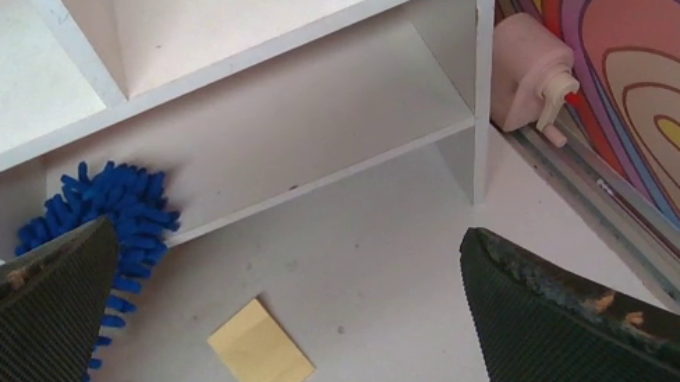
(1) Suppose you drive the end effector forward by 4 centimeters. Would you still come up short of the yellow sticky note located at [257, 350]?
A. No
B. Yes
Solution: B
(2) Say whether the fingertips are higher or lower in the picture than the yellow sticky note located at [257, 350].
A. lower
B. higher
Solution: B
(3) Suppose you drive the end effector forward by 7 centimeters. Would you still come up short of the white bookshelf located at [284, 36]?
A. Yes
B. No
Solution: A
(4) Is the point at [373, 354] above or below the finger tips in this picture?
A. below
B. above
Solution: A
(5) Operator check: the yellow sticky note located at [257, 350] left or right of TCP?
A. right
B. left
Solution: B
